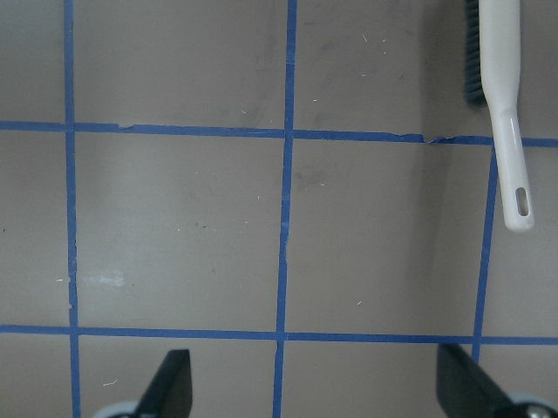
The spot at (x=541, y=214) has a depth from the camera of 47 centimeters.
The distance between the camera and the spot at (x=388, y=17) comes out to 44 centimeters.
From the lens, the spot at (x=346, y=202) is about 47 centimeters away.
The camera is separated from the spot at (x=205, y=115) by 45 centimeters.
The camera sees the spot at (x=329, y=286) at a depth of 48 centimeters.
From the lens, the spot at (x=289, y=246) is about 47 centimeters away.
